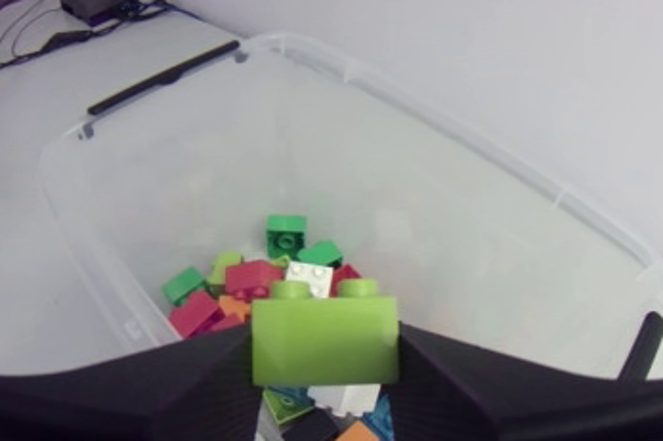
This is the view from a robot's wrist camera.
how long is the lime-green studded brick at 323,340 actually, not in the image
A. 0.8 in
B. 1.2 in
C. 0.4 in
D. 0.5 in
B
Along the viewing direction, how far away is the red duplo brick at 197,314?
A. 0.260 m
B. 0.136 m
A
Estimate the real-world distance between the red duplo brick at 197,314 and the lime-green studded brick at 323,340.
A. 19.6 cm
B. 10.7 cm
A
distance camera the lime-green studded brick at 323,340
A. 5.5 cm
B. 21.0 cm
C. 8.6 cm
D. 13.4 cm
C
